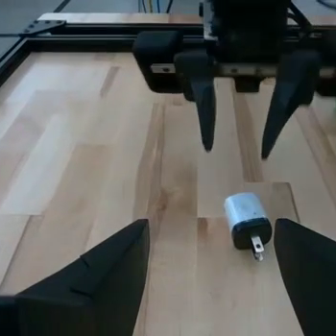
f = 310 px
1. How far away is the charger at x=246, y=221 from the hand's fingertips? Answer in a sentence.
Right now, the charger at x=246, y=221 is 0.124 metres from the gripper tips.
